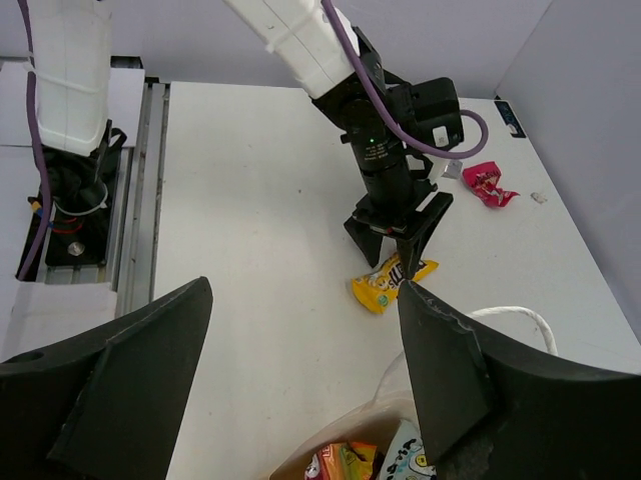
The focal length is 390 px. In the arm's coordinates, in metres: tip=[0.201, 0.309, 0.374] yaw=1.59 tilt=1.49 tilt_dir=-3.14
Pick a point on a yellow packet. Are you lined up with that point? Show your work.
Yellow packet: pixel (375, 289)
Spot straight below the gripper: (252, 433)
Offset right in the picture ≈ 0.142 m
Offset up in the picture ≈ 0.178 m
Picture right, in the arm's axes = (cos(yaw), sin(yaw)) = (cos(1.59), sin(1.59)) = (-0.019, 1.000)
Picture up, in the arm's axes = (-sin(yaw), cos(yaw)) = (-1.000, -0.019)
Move = offset right × picture right + offset up × picture up = 0.142 × (-0.019, 1.000) + 0.178 × (-1.000, -0.019) = (-0.181, 0.139) m
Goal = tip + move = (0.201, 0.309) + (-0.181, 0.139) = (0.020, 0.448) m
Distance to move = √((-0.181)² + 0.139²) = 0.228 m
Lined up (within 0.02 m)? 0.228 ≥ 0.02, so no
